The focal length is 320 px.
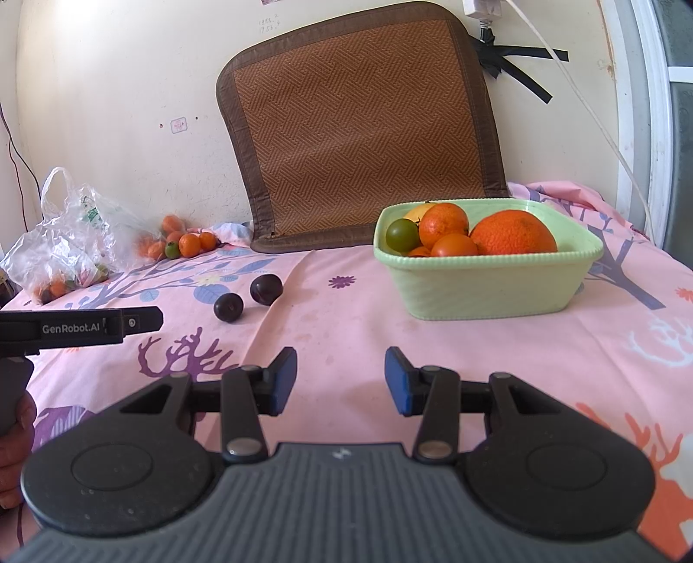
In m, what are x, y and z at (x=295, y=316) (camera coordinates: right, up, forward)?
(-0.034, -0.030, 0.252)

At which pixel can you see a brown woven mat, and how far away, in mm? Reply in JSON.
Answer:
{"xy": [364, 130], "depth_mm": 412}

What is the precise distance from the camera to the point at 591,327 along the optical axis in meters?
0.172

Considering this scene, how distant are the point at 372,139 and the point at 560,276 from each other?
32.0cm

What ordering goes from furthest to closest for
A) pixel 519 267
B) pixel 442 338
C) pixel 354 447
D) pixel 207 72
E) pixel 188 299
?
1. pixel 207 72
2. pixel 188 299
3. pixel 442 338
4. pixel 519 267
5. pixel 354 447

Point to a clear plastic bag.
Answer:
(69, 243)

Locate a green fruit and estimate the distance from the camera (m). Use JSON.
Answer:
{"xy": [172, 250], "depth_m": 0.461}

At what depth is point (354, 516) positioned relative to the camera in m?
0.040

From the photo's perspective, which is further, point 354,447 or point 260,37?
point 260,37

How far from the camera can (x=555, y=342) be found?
0.171 m

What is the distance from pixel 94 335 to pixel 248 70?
0.421 metres

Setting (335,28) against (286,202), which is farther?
(286,202)

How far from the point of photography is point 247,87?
1.324ft

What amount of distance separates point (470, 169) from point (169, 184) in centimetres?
49.7

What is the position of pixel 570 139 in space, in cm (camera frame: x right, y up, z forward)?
(36.3, 21.7, 37.6)

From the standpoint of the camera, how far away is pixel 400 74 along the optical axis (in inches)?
14.55

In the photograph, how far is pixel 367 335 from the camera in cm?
21.5

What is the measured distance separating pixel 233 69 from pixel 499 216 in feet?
1.402

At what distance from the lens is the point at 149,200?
523 mm

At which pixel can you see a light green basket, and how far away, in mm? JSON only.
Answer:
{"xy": [485, 290], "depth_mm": 192}

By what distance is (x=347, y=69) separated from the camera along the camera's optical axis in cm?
37.6
